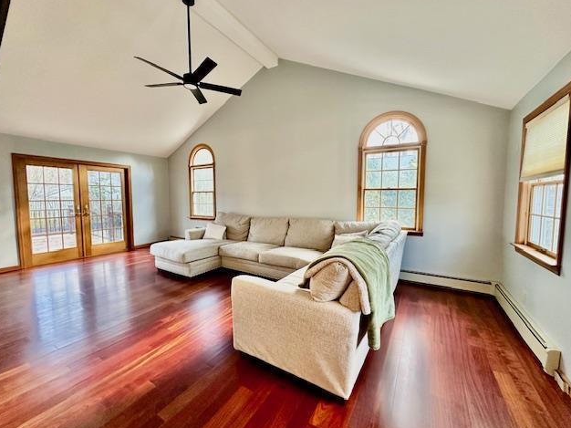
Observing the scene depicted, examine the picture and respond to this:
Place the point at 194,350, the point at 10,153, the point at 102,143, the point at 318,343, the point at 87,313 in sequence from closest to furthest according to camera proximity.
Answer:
the point at 318,343, the point at 194,350, the point at 87,313, the point at 10,153, the point at 102,143

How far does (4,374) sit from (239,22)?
4180 millimetres

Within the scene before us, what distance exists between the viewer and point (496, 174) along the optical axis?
3.10 metres

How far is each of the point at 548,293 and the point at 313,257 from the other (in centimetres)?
224

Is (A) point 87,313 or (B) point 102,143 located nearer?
(A) point 87,313

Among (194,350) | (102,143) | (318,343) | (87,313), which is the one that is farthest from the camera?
(102,143)

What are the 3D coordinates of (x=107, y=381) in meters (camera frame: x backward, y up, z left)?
(-1.76, -1.18, 1.26)

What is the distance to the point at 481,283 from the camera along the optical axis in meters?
3.23

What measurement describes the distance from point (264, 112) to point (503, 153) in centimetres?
368

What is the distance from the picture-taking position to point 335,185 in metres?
4.11

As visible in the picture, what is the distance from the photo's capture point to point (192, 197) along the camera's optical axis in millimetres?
6125

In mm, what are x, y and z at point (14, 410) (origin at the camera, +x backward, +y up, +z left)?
(-1508, -1185, 1639)

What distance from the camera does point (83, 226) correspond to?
5.09 meters

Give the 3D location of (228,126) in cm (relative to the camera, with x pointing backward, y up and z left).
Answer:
(-522, 184, 119)

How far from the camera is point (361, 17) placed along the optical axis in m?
2.13

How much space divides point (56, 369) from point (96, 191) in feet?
14.6

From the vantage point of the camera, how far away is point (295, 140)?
4.42 metres

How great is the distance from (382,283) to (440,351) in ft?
3.06

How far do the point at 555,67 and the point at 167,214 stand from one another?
7.12 metres

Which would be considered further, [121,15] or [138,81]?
[138,81]

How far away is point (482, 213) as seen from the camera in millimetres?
3194

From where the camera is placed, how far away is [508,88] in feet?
8.16

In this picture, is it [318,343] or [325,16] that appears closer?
[318,343]
